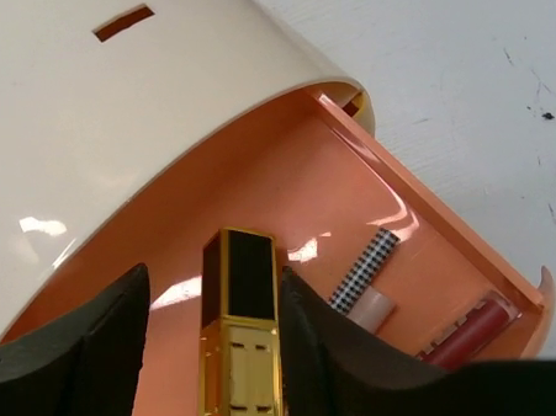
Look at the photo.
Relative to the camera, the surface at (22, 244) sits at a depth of 5.7 in.
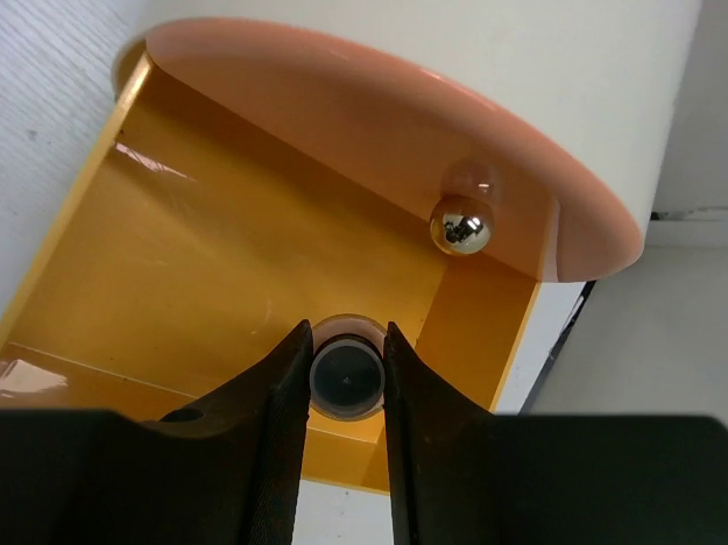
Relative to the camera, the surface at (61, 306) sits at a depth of 7.6 in.
